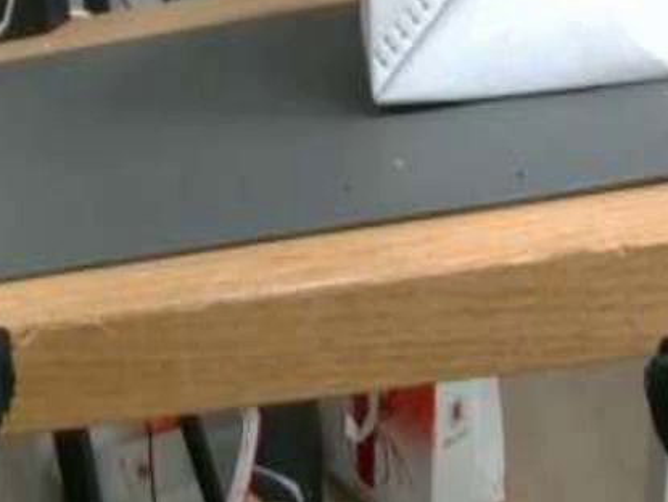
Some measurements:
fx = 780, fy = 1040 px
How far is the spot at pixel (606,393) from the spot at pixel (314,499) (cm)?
Roughly 71.5 cm
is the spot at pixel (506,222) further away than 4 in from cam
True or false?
True
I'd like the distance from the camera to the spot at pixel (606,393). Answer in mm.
Roughly 1690 mm
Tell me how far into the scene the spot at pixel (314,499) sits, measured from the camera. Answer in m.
Roughly 1.314 m
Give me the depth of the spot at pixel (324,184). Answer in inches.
Roughly 9.3 in
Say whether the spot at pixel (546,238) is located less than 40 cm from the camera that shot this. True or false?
True
